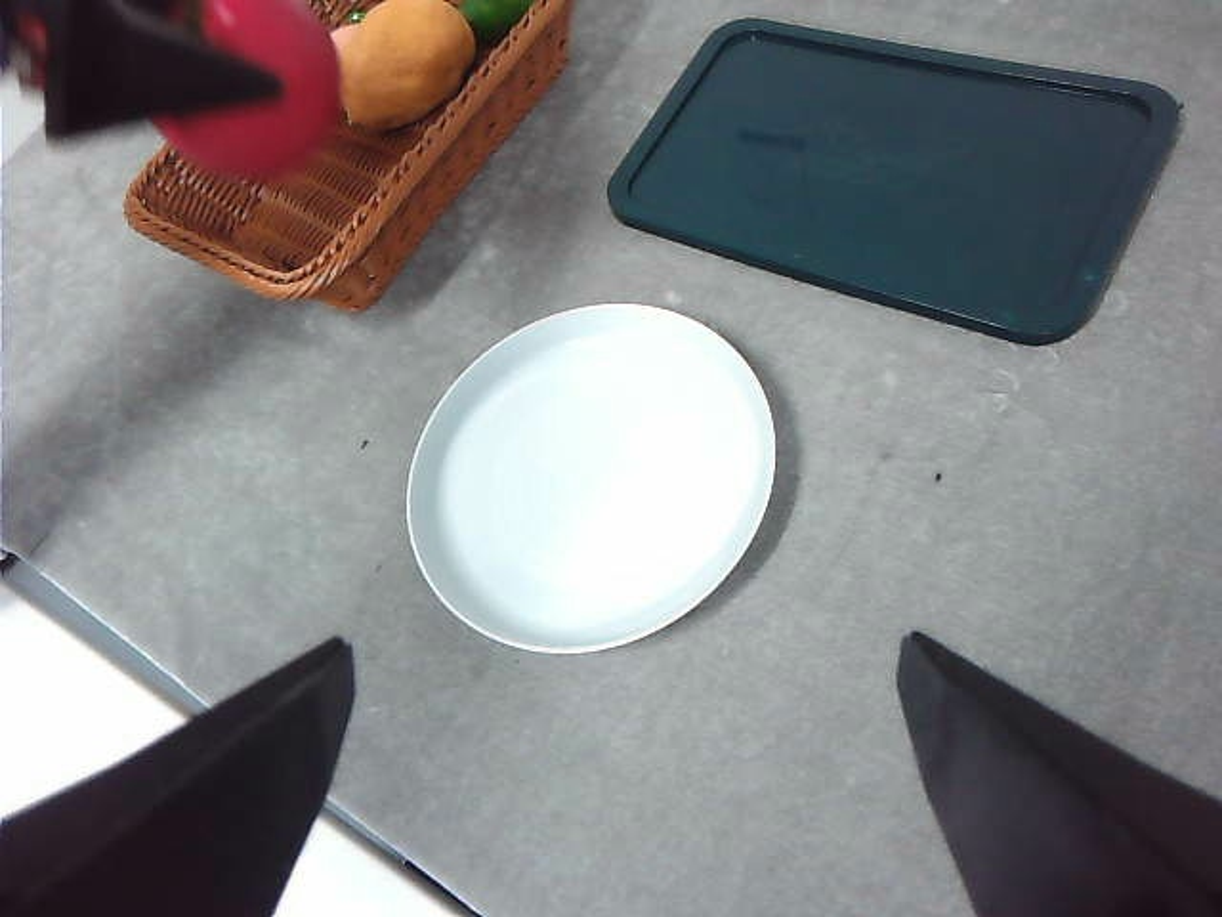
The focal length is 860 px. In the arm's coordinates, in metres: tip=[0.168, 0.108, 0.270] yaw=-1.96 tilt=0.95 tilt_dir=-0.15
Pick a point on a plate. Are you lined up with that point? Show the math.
Plate: pixel (592, 478)
Going straight down, the gripper lands at: (826, 861)
Gap right in the image: about -0.093 m
Gap up in the image: about 0.172 m
Image right, in the arm's axes = (cos(yaw), sin(yaw)) = (cos(-1.96), sin(-1.96)) = (-0.379, -0.925)
Image up, in the arm's axes = (-sin(yaw), cos(yaw)) = (0.925, -0.379)
Move = gap right * image right + gap up * image up = -0.093 * (-0.379, -0.925) + 0.172 * (0.925, -0.379) = (0.194, 0.021) m
Target = tip + move = (0.168, 0.108) + (0.194, 0.021) = (0.362, 0.129) m
Distance to move = sqrt(0.194^2 + 0.021^2) = 0.195 m
Lined up (within 0.02 m)? 0.195 >= 0.02, so no
